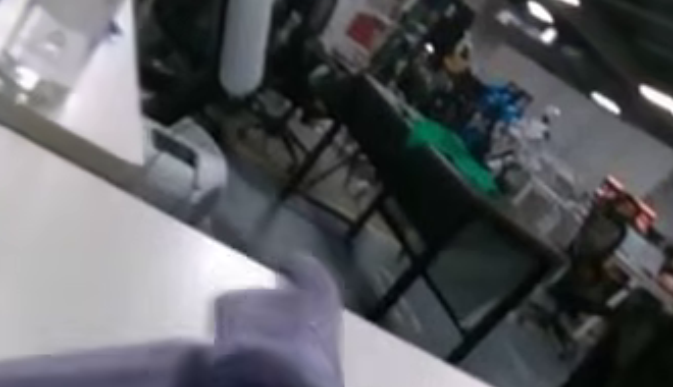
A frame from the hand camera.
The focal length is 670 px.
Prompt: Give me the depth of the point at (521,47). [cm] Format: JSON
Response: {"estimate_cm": 576.7}

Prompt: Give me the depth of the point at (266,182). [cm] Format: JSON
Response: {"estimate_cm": 336.6}

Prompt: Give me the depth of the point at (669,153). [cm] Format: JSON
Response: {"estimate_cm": 534.9}

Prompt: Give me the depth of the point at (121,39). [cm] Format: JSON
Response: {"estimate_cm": 88.6}

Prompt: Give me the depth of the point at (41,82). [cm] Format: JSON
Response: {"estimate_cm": 58.3}

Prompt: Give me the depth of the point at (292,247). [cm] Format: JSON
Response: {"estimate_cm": 289.4}

